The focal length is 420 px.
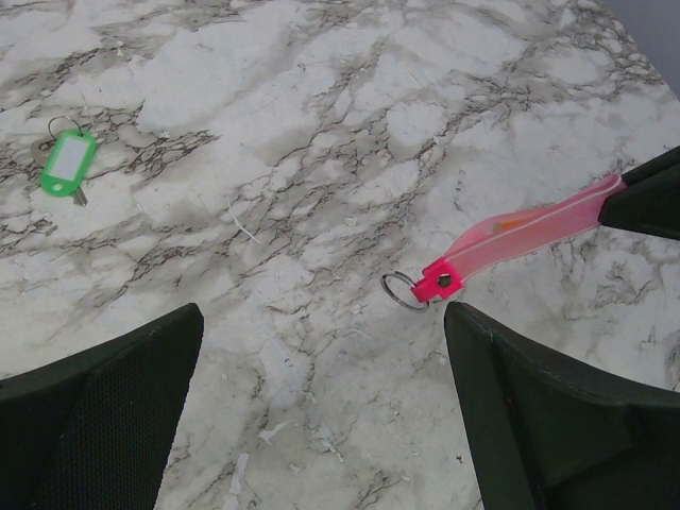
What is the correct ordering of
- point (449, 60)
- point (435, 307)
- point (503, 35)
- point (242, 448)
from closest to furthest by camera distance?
point (242, 448)
point (435, 307)
point (449, 60)
point (503, 35)

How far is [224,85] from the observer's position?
0.324 meters

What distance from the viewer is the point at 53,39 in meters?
0.293

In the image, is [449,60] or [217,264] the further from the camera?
[449,60]

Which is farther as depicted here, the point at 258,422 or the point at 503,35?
the point at 503,35

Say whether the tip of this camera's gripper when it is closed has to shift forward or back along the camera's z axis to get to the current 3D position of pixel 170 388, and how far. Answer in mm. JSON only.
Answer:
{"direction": "back", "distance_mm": 30}

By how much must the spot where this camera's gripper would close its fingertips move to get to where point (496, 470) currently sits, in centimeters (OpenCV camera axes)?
(4.5, 3.4, -4.6)

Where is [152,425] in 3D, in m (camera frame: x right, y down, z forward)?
(-0.050, 0.043, 0.108)

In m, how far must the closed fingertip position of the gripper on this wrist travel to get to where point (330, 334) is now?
0.139

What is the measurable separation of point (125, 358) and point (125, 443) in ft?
0.064

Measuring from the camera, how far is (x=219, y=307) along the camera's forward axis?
26.8 cm

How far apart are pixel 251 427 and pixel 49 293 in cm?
14.2

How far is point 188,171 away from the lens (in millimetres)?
292

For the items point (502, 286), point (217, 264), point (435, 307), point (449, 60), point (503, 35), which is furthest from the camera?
point (503, 35)

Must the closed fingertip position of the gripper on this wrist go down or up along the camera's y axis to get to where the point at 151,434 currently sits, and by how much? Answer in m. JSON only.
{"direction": "down", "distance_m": 0.027}

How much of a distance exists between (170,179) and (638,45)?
0.637 metres

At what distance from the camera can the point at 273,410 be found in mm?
257

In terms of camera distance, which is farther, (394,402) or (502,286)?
(502,286)

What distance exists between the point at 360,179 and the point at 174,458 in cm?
23.0

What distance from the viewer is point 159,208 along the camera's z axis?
277 millimetres

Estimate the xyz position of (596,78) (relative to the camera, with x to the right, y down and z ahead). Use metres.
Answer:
(0.294, -0.212, 0.479)

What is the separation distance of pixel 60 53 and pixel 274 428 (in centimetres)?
29.8

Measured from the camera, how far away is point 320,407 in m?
0.266

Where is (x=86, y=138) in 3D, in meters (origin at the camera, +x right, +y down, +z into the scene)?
(-0.170, -0.081, 0.273)

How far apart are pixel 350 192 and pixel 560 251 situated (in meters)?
0.201

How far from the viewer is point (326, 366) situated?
0.277 meters

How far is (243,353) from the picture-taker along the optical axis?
26.3 centimetres
